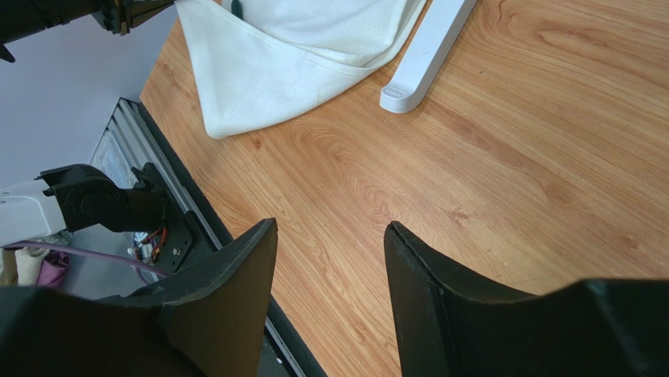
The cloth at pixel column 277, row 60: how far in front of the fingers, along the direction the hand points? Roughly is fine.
It's 31 cm.
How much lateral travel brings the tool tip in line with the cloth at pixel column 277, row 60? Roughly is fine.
7 cm to the left to line up with the cloth at pixel column 277, row 60.
